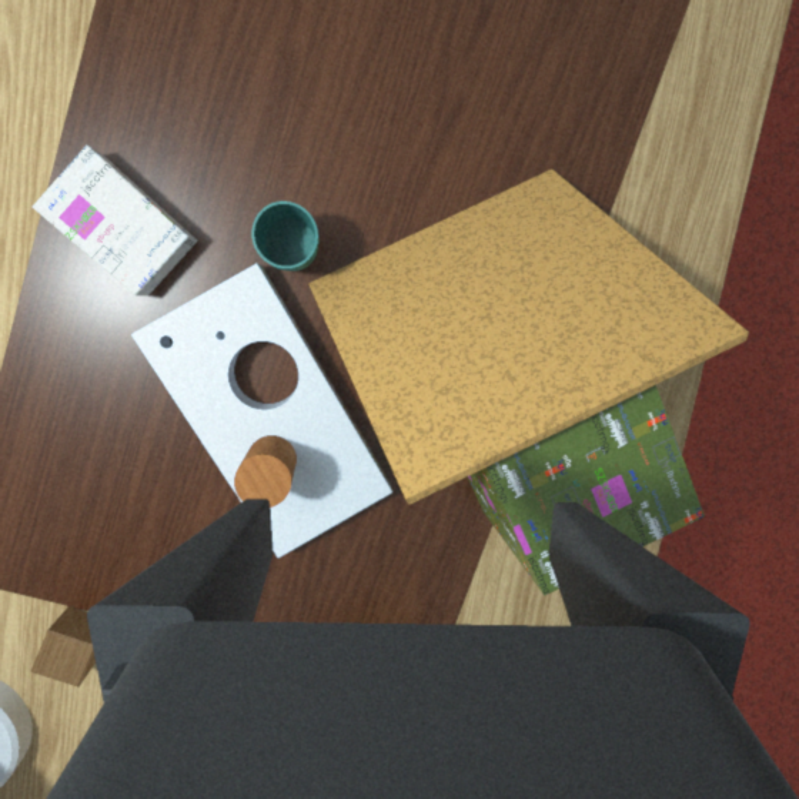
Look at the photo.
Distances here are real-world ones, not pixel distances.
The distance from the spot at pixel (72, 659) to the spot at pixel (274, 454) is 19.9 cm.
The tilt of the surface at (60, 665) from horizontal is 0°.
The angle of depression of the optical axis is 79°.
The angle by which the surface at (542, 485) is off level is 0°.
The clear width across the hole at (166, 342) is 0.8 cm.
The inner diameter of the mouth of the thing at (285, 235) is 3.4 cm.
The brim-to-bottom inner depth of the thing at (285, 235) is 4.7 cm.
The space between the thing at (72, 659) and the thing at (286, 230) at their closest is 26.8 cm.
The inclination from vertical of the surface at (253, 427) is 90°.
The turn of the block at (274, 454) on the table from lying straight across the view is 61°.
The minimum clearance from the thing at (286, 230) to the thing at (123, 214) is 4.1 cm.
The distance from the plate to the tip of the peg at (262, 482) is 4.9 cm.
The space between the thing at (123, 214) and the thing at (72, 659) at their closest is 21.9 cm.
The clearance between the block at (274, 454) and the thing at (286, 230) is 0.6 cm.
